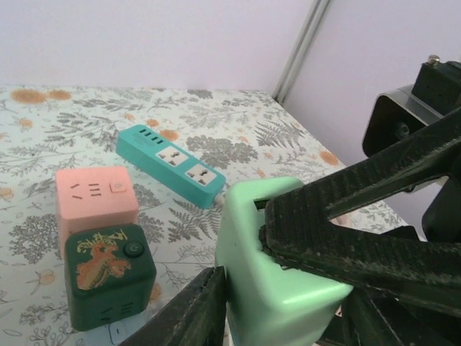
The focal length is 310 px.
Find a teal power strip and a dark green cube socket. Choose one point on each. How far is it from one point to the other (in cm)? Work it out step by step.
Teal power strip: pixel (164, 161), depth ≈ 42.1 cm
Dark green cube socket: pixel (110, 269), depth ≈ 22.7 cm
Difference in the image plane ≈ 9.1 cm
Depth difference = 42.1 - 22.7 = 19.4 cm
Total distance = sqrt(difference in the image plane^2 + depth difference^2) = sqrt(9.1^2 + 19.4^2) = 21.4 cm
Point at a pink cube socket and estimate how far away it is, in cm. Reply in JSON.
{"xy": [96, 199], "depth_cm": 26.8}
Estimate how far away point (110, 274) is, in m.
0.23
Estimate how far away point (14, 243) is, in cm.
29.7
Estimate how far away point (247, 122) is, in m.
0.66
